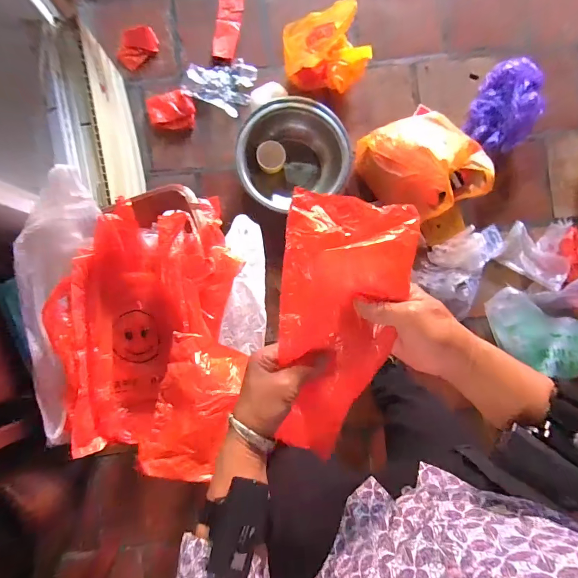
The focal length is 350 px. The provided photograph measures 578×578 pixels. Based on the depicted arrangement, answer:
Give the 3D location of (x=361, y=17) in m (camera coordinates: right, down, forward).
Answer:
(0.267, -1.008, 1.293)

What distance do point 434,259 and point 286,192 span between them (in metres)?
0.541

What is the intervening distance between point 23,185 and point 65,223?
1.173 ft

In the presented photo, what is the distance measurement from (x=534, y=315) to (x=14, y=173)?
4.935 ft

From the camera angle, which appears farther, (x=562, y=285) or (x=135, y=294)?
(x=562, y=285)

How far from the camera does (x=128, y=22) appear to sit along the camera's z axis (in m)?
1.207

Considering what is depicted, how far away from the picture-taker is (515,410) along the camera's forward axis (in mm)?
310

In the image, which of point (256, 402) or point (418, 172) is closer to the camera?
point (256, 402)

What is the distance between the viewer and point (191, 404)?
596 millimetres

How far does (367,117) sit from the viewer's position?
48.28 inches

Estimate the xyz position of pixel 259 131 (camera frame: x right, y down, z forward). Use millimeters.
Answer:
(-89, -484, 1072)

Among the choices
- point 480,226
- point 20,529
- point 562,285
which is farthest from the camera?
point 480,226

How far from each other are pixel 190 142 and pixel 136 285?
680mm

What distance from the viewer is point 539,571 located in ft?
0.640

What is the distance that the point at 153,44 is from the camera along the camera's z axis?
1169 mm

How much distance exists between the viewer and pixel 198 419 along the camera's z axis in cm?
59.3

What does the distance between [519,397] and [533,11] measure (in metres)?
1.539

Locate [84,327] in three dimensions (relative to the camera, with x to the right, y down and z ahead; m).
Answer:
(-0.377, 0.071, 0.642)

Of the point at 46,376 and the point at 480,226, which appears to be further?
the point at 480,226

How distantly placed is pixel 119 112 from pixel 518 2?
141.1 centimetres

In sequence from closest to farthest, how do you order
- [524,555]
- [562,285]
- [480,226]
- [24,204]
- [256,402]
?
[524,555] < [256,402] < [24,204] < [562,285] < [480,226]

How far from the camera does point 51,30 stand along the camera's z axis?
881 mm

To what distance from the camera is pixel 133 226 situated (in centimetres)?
66.8
